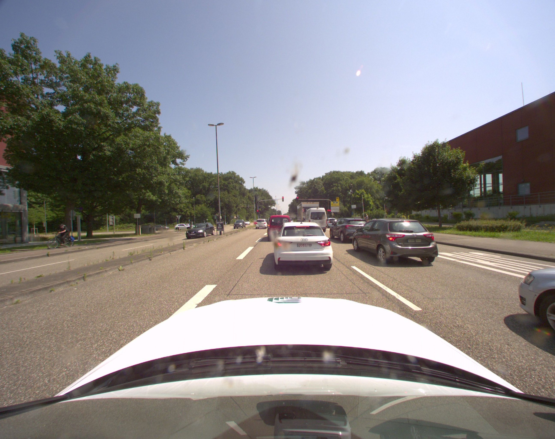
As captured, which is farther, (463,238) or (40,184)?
(40,184)

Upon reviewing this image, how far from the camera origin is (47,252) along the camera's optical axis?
1291 cm

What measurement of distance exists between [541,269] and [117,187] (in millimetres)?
27293

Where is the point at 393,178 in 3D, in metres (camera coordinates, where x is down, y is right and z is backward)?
(-4.71, 13.54, -24.98)

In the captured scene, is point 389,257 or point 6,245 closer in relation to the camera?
point 389,257

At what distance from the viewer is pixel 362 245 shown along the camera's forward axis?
886 cm

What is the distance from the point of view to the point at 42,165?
1515 centimetres

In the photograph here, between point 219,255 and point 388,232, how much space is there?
663 centimetres

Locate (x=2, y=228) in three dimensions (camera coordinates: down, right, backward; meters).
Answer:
(1.02, -29.24, -21.74)

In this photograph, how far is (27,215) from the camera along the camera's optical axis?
20.7 m

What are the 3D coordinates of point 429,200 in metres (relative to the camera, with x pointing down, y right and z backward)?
(-1.63, 13.59, -19.09)

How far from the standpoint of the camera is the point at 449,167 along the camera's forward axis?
17889 millimetres

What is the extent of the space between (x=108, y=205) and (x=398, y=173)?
3923cm

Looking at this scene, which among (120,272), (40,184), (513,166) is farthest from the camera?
(513,166)

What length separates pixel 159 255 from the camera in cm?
834

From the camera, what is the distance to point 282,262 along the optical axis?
5712 mm

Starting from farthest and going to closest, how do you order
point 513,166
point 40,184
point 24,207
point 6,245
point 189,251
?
point 513,166, point 24,207, point 6,245, point 40,184, point 189,251

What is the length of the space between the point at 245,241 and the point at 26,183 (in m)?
17.9

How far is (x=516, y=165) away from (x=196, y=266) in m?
33.3

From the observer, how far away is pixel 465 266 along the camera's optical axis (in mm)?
6300

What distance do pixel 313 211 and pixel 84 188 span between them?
67.7ft

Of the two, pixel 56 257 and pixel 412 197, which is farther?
pixel 412 197

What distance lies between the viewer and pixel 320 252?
5.75 m
